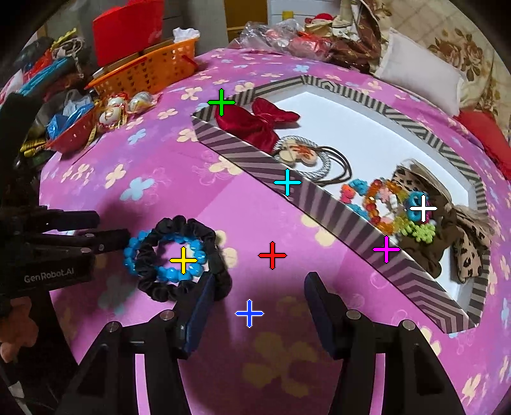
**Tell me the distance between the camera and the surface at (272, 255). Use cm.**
About 13.7 centimeters

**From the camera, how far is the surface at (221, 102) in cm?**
About 17.1 centimeters

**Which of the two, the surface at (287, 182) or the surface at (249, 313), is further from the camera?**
The surface at (287, 182)

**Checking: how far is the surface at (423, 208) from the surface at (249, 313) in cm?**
About 14.5 centimeters

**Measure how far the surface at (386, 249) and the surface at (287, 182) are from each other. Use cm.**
About 8.3 centimeters

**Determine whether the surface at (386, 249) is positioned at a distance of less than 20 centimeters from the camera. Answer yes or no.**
Yes

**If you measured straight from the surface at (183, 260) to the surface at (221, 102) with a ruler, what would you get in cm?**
About 15.7 centimeters

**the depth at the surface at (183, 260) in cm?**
About 13.9 centimeters

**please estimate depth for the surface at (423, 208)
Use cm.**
About 10.6 centimeters

